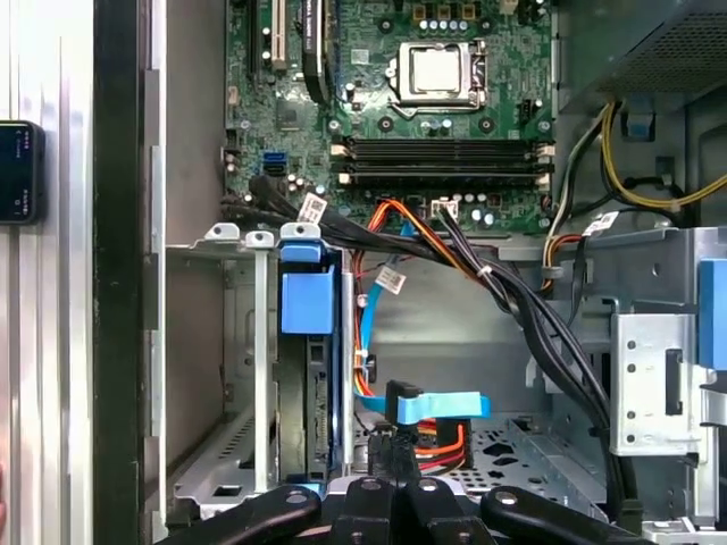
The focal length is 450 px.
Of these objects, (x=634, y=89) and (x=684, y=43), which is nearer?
(x=684, y=43)

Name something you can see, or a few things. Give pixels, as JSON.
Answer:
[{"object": "flat blue cable", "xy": [445, 404]}]

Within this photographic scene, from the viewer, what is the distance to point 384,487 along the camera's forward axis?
0.116 meters

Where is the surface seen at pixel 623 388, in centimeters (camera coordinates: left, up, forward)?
(-11.0, -4.7, 18.9)

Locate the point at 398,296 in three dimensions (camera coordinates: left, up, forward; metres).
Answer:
(-0.027, -0.015, 0.351)

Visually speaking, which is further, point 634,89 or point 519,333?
point 519,333

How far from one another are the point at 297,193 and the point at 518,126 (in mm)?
172

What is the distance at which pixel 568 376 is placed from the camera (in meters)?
0.228

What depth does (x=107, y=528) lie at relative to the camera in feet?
0.587

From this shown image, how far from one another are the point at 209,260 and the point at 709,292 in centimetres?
28.0

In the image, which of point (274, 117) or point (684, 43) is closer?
point (684, 43)

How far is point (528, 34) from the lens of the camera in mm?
334

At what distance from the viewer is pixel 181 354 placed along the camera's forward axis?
260 millimetres

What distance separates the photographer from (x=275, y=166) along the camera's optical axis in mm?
326

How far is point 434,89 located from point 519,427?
0.263 metres

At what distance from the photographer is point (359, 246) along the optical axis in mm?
279

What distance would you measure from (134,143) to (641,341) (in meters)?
0.225

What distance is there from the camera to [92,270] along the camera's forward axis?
17.8 centimetres
